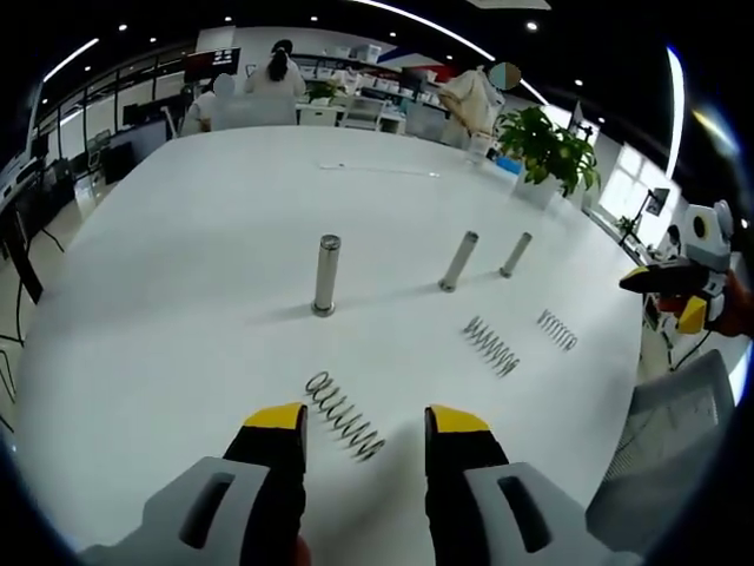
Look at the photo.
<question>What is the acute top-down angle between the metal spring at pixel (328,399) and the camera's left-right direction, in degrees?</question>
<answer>48</answer>
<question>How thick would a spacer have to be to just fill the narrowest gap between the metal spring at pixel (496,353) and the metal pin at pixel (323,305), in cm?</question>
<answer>10.4</answer>
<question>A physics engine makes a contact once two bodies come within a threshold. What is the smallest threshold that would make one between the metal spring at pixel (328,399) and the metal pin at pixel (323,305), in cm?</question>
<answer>4.4</answer>
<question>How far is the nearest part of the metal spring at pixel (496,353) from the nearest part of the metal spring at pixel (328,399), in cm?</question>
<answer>10.5</answer>
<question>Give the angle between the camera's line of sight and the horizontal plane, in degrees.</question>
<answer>40</answer>
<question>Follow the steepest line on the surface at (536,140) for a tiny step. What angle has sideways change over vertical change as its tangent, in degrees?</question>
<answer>8</answer>
